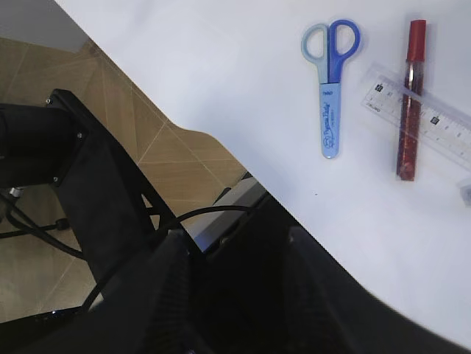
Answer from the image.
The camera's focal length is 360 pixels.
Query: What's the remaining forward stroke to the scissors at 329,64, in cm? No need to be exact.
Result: 23 cm
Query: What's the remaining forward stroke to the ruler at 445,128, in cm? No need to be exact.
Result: 16 cm
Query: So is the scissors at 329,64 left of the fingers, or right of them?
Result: right
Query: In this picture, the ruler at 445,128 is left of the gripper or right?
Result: right
